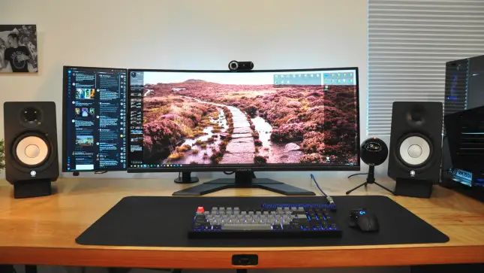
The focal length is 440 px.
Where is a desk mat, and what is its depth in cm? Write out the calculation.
Location: (181, 216)
Edges: (91, 225), (448, 238)
Apparent size = √((448 − 91)² + (238 − 225)²) = 357 px
Real size ≈ 93.0 cm
Distance = focal length × real size / apparent size = 440 × 93.0 / 357 = 114.6 cm
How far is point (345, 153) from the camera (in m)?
1.40
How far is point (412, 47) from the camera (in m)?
1.69
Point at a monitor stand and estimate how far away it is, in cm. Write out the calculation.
Location: (243, 183)
Edges: (174, 192), (314, 192)
Apparent size = 314 − 174 = 140 px
Real size ≈ 47.0 cm
Distance = focal length × real size / apparent size = 440 × 47.0 / 140 = 147.7 cm
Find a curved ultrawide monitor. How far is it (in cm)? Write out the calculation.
Location: (245, 119)
Edges: (127, 122), (357, 119)
Apparent size = √((357 − 127)² + (122 − 119)²) = 230 px
Real size ≈ 73.8 cm
Distance = focal length × real size / apparent size = 440 × 73.8 / 230 = 141.2 cm
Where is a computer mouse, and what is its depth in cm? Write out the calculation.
Location: (364, 220)
Edges: (350, 214), (379, 227)
Apparent size = √((379 − 350)² + (227 − 214)²) = 32 px
Real size ≈ 8.1 cm
Distance = focal length × real size / apparent size = 440 × 8.1 / 32 = 111.4 cm
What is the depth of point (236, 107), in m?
1.41
